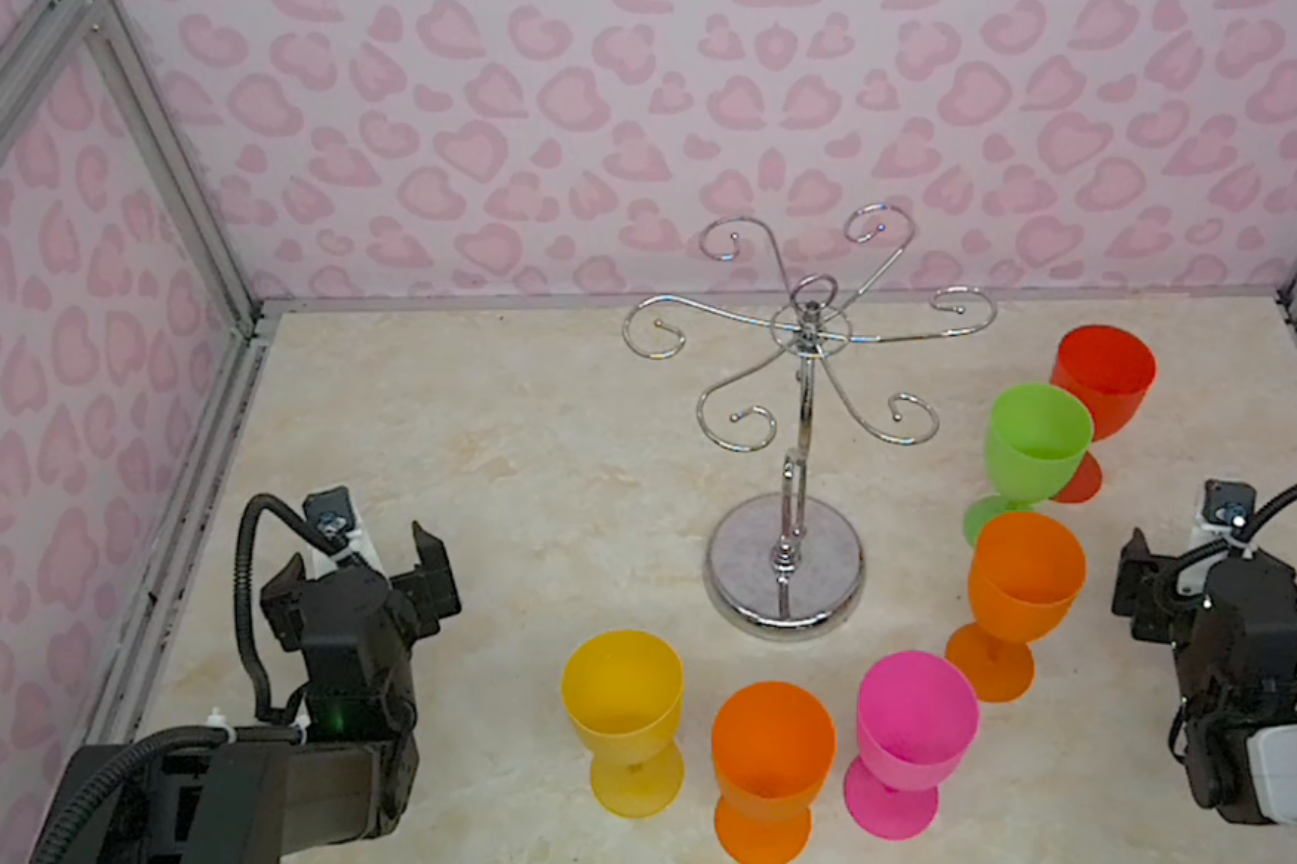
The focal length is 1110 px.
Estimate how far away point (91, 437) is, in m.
0.994
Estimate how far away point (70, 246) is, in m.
0.970
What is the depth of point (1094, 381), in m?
0.955
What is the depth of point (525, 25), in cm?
101.2
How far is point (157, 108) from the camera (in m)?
1.048
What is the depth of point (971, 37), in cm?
103.1
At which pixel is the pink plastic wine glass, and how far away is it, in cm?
(916, 723), 78.5 cm
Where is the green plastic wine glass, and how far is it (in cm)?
(1041, 436), 96.8 cm
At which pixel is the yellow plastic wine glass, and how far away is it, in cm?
(626, 692), 82.6 cm
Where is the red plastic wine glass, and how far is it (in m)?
(1112, 368), 0.957 m
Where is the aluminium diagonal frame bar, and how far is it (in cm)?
(60, 14), 89.9 cm
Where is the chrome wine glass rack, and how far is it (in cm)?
(789, 563), 99.8 cm
